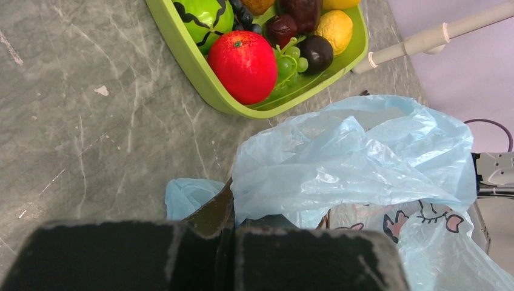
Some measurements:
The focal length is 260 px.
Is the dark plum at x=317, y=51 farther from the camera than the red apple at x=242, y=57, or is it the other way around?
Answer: the dark plum
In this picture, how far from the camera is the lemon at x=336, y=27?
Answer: 43 centimetres
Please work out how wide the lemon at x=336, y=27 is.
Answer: 6 centimetres
